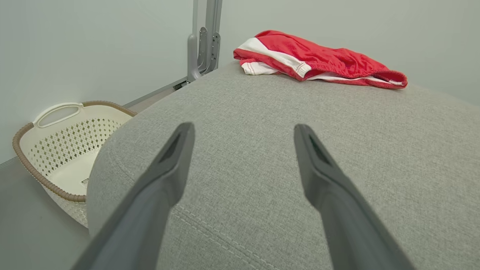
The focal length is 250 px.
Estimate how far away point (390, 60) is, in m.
0.751
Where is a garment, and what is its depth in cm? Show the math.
Position in the image: (274, 53)
Edges: (235, 49), (386, 67)
Size in pixels = sqrt((386 - 235)**2 + (67 - 49)**2) = 152 px
Actual size ~ 27.6 cm
Distance = focal length * actual size / size in pixels = 250 * 27.6 / 152 = 45.4 cm
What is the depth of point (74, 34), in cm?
57.4
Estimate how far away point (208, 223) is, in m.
0.215
